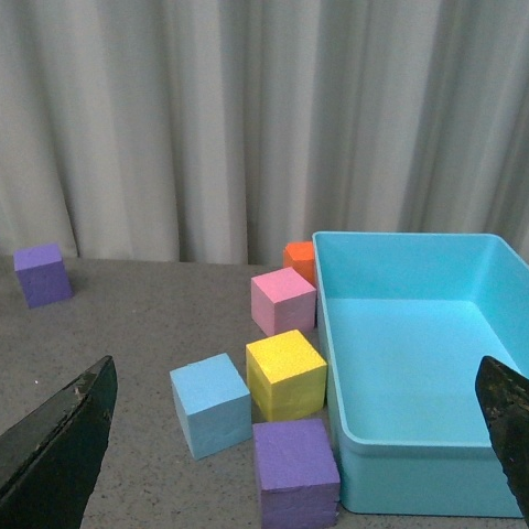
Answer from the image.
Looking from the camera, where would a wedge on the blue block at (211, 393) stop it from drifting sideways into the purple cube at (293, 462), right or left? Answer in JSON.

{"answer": "right"}

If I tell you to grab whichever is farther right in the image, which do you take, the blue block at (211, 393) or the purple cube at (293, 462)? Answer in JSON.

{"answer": "the purple cube"}

